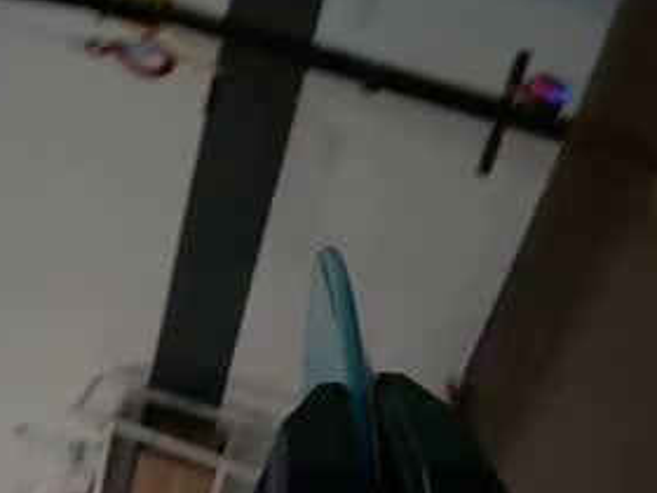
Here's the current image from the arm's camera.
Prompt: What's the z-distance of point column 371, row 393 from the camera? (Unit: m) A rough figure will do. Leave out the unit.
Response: 0.10

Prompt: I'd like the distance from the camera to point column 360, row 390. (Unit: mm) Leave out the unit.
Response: 98

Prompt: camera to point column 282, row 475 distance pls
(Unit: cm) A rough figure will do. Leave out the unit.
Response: 8

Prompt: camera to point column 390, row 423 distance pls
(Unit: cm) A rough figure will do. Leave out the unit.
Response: 9

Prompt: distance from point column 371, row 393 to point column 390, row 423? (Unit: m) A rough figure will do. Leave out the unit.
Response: 0.01

